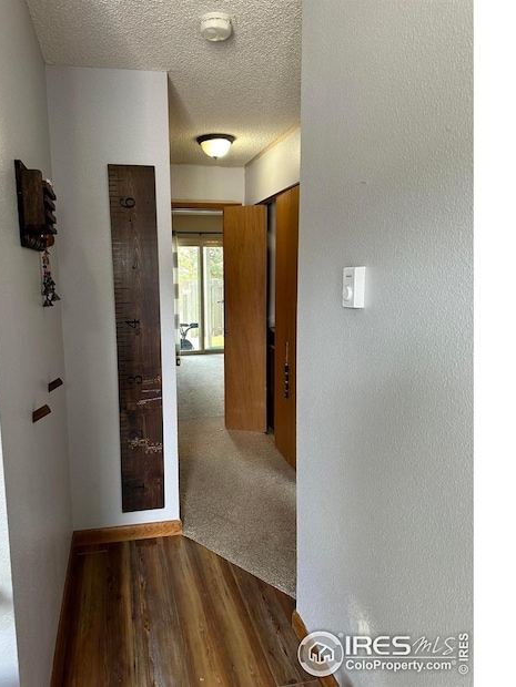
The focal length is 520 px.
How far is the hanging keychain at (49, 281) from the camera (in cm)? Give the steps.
Edge pixels: (47, 249), (51, 306)
Real span: about 22.4 cm
Span in the image = sqrt((51 - 47)^2 + (306 - 249)^2) = 57 px
Distance from the camera = focal length * real span / span in the image = 520 * 22.4 / 57 = 204.4 cm
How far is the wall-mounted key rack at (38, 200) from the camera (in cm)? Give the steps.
Edge pixels: (34, 169), (40, 251)
Real span: about 24.9 cm
Span in the image = sqrt((40 - 34)^2 + (251 - 169)^2) = 82 px
Distance from the camera = focal length * real span / span in the image = 520 * 24.9 / 82 = 157.9 cm
